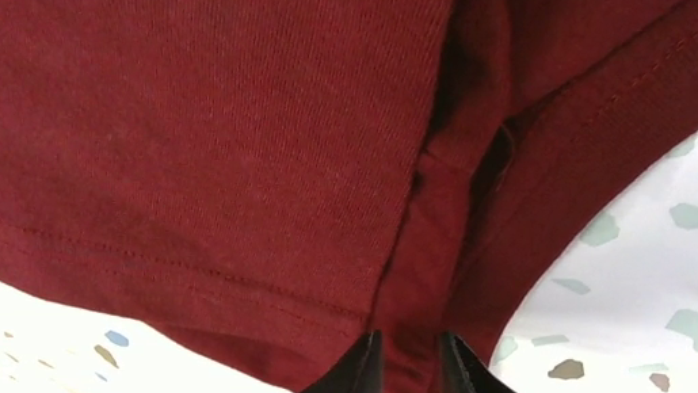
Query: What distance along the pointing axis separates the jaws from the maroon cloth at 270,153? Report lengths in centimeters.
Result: The fingertips would draw even with the maroon cloth at 270,153 after a forward move of 1.8 cm.
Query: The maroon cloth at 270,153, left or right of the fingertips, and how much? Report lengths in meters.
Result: In the left-right direction, the maroon cloth at 270,153 is displaced from the claw by 0.032 m to the left.
